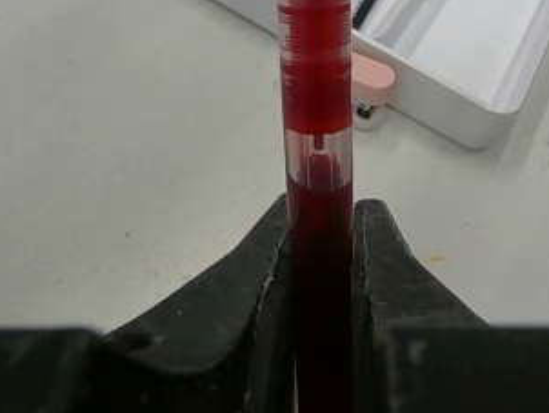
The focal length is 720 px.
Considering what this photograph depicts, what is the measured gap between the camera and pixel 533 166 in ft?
1.50

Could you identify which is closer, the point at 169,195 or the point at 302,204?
the point at 302,204

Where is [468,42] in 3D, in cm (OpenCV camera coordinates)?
(14.1, -11.9, 49.9)

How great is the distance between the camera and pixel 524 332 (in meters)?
0.03

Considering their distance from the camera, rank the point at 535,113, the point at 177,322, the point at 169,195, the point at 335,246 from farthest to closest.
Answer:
1. the point at 535,113
2. the point at 169,195
3. the point at 335,246
4. the point at 177,322

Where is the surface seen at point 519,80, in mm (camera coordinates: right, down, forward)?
(170, -86, 474)

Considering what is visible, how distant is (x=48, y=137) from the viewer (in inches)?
16.21

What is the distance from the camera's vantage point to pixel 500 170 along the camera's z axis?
45.2cm

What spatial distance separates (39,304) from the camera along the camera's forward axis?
1.209ft

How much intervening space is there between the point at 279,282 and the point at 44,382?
0.07 meters

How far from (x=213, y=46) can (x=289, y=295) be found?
1.249 ft

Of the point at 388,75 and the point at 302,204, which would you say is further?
the point at 388,75

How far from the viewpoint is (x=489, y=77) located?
48.6cm

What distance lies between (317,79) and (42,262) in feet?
1.02

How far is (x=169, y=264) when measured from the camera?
38.8 centimetres

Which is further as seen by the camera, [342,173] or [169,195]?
[169,195]

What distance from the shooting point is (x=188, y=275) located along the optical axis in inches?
15.24

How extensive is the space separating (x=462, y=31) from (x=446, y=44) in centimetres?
2.1

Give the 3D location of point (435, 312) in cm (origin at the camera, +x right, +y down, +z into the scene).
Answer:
(1.9, 1.2, 8.5)

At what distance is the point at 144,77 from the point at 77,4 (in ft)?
0.23

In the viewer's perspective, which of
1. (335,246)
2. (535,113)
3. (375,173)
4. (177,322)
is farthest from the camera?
(535,113)

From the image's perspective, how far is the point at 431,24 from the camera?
19.71 inches

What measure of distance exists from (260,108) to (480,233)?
0.510ft
